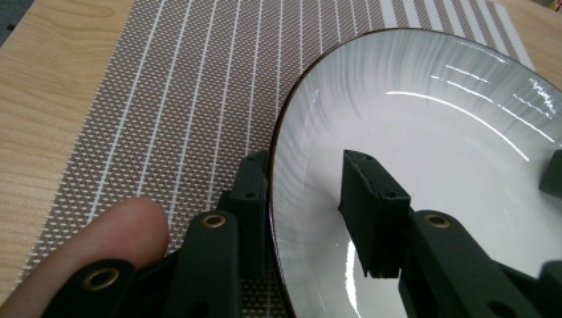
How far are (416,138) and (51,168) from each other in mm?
169

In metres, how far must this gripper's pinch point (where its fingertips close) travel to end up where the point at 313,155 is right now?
0.009

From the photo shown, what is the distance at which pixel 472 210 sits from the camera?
14.7cm

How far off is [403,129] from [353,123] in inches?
1.44

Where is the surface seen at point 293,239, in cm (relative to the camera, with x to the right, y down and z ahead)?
(0.4, 2.5, 9.0)

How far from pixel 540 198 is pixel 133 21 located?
0.787 ft

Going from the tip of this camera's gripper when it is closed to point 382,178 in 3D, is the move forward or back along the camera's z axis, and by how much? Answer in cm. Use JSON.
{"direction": "back", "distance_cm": 3.2}

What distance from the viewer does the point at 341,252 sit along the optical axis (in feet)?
0.316

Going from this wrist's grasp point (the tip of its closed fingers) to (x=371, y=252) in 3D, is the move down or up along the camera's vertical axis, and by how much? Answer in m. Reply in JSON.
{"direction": "down", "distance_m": 0.018}

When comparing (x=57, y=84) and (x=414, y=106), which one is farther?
(x=414, y=106)

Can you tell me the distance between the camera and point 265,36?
157mm

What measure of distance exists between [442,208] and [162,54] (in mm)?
152

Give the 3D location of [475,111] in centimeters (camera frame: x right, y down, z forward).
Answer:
(12.2, -2.9, 17.7)

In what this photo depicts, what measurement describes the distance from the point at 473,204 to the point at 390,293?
0.285 ft

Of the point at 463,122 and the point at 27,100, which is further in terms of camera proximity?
the point at 463,122

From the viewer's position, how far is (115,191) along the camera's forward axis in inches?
4.08

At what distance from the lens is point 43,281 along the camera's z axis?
0.054m

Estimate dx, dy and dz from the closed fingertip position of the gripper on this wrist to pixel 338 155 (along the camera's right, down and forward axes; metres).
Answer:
(0.015, -0.008, 0.014)

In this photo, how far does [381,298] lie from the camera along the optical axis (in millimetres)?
94

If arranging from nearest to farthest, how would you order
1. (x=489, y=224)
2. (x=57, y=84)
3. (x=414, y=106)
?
(x=57, y=84), (x=489, y=224), (x=414, y=106)

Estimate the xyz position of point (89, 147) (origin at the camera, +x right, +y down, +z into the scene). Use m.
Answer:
(-0.071, -0.004, 0.107)

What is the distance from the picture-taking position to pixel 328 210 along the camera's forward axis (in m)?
0.103

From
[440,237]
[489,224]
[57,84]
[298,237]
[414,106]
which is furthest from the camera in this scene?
[414,106]

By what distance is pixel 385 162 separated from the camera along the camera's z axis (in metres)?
0.141

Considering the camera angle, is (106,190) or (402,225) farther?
(106,190)

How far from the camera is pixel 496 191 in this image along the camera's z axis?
0.529 feet
